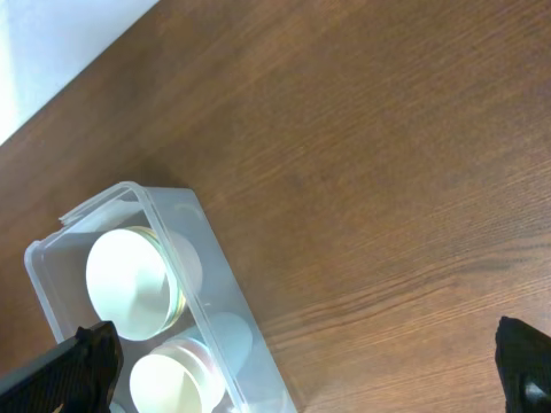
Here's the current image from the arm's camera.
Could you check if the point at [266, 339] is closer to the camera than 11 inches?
no
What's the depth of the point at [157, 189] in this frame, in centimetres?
approx. 38.4 centimetres
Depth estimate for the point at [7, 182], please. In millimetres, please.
approx. 585 millimetres
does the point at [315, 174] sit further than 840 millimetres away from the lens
no
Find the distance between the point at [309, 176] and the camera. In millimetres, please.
approx. 383 millimetres
